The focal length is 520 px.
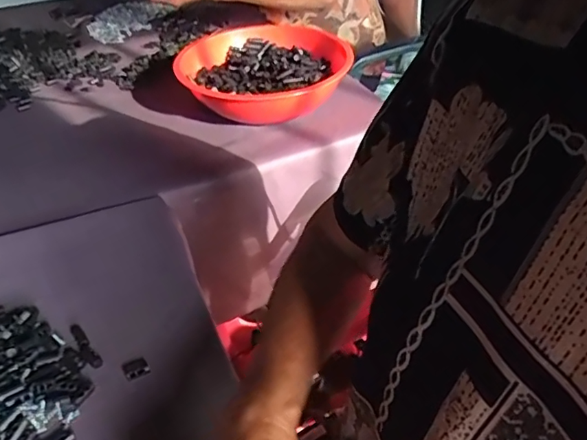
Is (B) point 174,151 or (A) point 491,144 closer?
(A) point 491,144

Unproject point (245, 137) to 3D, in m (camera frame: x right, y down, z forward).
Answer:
(-0.066, -0.112, 0.718)

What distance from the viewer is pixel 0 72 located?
87.2 centimetres

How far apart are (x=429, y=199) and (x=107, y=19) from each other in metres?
1.027

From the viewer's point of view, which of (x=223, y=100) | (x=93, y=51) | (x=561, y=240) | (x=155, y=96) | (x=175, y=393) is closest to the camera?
(x=561, y=240)

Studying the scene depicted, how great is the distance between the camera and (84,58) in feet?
3.156

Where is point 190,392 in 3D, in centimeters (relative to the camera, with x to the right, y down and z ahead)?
(-8.0, 13.5, 40.9)

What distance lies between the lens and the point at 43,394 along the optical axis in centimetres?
40.6

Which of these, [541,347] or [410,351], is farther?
[410,351]

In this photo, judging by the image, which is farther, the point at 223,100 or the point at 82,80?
the point at 82,80

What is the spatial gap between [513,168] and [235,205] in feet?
1.695

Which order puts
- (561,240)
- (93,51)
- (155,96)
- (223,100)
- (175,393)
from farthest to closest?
(93,51), (155,96), (223,100), (175,393), (561,240)

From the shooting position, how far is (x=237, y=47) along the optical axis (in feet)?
2.768

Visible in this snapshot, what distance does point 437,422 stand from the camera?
9.45 inches

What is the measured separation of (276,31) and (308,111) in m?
0.208

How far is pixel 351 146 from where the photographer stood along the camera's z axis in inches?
28.92

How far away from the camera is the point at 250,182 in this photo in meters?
0.702

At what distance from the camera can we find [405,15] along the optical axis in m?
1.073

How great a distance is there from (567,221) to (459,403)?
92 millimetres

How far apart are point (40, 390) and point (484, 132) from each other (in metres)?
0.371

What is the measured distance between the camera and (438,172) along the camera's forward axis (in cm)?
27.7

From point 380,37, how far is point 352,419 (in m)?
0.917

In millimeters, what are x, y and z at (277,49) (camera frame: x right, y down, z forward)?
(-26, -274, 842)
